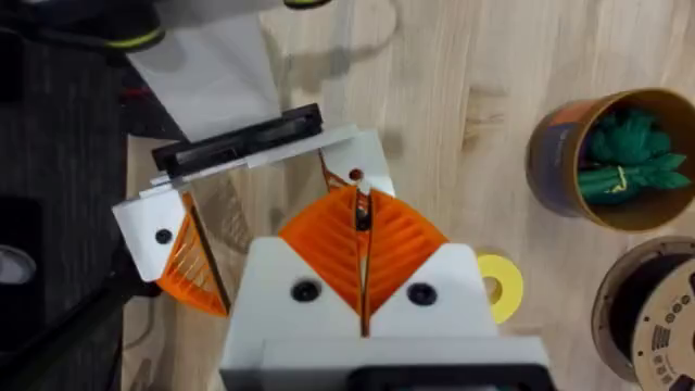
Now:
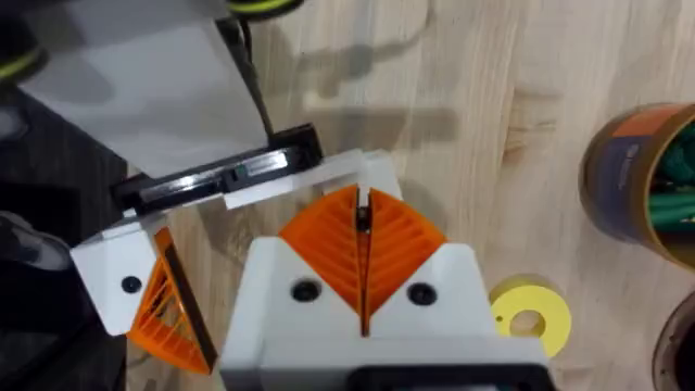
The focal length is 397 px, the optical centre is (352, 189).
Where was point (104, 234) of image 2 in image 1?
[142, 193]
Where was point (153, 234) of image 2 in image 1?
[182, 194]
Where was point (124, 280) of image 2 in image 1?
[158, 233]
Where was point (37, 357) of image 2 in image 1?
[62, 319]
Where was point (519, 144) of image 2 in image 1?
[475, 134]
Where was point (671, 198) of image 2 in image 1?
[595, 173]
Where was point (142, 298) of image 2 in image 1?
[172, 248]
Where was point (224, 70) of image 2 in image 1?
[261, 53]
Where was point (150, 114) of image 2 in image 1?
[204, 86]
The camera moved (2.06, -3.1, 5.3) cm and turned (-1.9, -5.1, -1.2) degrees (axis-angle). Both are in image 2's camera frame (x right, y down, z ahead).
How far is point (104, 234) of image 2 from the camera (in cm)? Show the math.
Match in image 1: (142, 193)
Lens distortion: small
Corrected for the turn = (142, 193) rotated by (1.9, 5.1, 1.2) degrees = (185, 176)
Parallax in x = 185 - 104 = 81 px
Pixels from centre = 185 - 352 = -167 px
Depth = (focal length · move right - pixels from centre · move ahead) / parallax = (397 · 2.06 - (-167) · 5.3) / 81 = (817.82 - (-885.1)) / 81 = 1702.92 / 81 = 21.0 cm
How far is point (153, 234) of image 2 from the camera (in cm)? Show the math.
Match in image 1: (182, 194)
Lens distortion: small
Corrected for the turn = (182, 194) rotated by (1.9, 5.1, 1.2) degrees = (222, 178)
Parallax in x = 222 - 153 = 69 px
Pixels from centre = 222 - 352 = -130 px
Depth = (focal length · move right - pixels from centre · move ahead) / parallax = (397 · 2.06 - (-130) · 5.3) / 69 = (817.82 - (-689)) / 69 = 1506.82 / 69 = 21.8 cm
